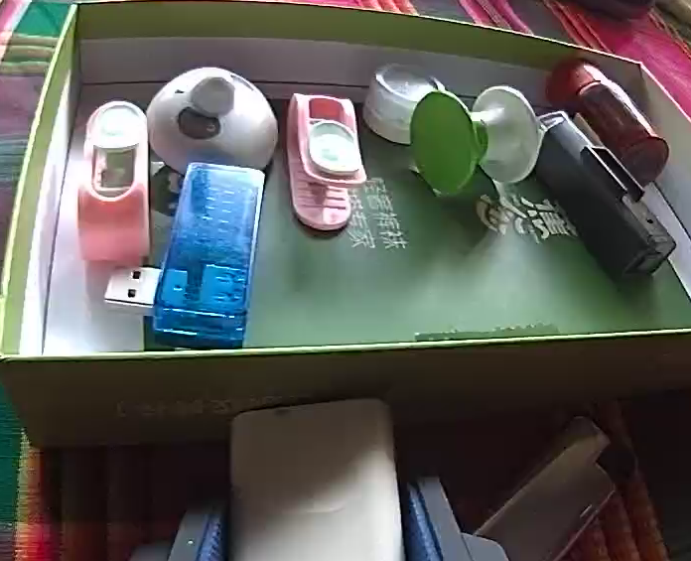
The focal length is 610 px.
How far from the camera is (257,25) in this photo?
8.03 inches

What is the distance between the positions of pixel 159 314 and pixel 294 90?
0.119 metres

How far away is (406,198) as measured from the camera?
0.647 feet

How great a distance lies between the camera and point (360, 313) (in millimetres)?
162

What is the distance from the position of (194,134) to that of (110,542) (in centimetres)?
11.2

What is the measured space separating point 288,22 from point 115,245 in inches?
4.39

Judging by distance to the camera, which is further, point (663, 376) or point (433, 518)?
point (663, 376)

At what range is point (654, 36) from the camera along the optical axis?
41.4 cm

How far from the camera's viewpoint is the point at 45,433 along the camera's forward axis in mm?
114

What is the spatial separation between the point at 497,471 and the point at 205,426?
7.2 centimetres

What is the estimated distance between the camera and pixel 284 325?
0.505 feet

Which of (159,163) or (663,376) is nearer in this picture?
(663,376)

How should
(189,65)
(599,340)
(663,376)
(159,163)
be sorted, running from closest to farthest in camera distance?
(599,340) → (663,376) → (159,163) → (189,65)

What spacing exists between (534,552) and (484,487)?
0.072 ft

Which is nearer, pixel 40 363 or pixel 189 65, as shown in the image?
pixel 40 363

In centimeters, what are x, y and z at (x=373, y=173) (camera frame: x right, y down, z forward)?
(1.0, -3.6, 20.2)

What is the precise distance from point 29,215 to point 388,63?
0.149 meters

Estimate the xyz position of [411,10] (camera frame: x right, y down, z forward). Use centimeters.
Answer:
(3.7, -14.6, 30.7)

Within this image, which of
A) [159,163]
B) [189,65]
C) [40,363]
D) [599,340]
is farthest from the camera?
[189,65]

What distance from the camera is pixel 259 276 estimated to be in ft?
0.533

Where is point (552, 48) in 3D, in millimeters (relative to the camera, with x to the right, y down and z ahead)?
(88, -99, 235)

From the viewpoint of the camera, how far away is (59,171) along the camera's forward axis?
16.3 centimetres

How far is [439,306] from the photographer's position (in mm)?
170
